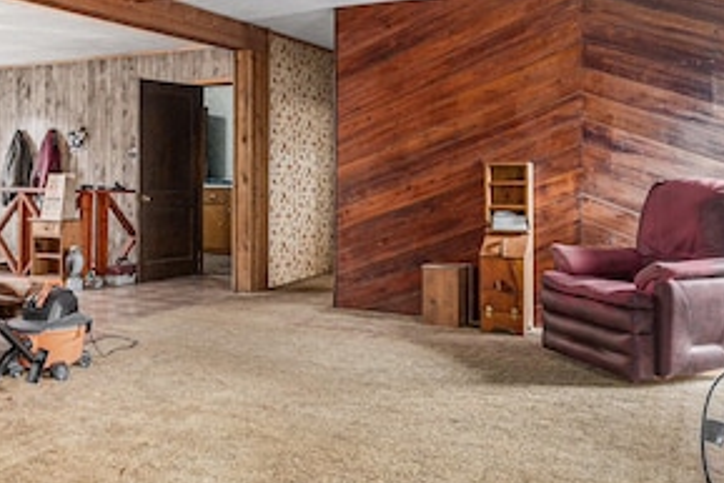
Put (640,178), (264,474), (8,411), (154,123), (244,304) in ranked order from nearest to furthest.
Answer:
(264,474), (8,411), (640,178), (244,304), (154,123)

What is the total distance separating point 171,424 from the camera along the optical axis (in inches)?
127

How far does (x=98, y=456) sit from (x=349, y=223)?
375cm

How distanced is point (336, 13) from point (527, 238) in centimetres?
248

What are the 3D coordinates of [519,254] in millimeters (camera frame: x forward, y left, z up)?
(5246, -1036, -70)

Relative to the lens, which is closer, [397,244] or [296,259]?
[397,244]

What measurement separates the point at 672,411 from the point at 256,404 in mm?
1874

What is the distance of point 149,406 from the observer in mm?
3458

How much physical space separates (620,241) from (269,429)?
319cm

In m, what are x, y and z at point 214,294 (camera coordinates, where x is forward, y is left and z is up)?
(6.86, 1.36, -0.47)

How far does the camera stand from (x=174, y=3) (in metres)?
5.77

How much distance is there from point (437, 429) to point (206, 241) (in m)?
6.35

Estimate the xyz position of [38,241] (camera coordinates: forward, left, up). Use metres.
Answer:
(7.78, 3.42, 0.00)

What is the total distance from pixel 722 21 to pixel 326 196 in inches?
175

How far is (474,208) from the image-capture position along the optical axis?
5.88m

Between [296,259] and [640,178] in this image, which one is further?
[296,259]

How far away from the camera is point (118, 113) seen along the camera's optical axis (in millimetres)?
8340

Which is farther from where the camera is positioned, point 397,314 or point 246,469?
point 397,314

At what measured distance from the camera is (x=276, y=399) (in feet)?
12.0

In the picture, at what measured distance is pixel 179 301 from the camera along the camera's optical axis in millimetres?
6397

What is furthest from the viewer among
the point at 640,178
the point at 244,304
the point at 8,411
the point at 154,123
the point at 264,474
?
the point at 154,123

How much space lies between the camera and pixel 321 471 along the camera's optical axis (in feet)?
9.09

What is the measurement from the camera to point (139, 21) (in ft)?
18.0
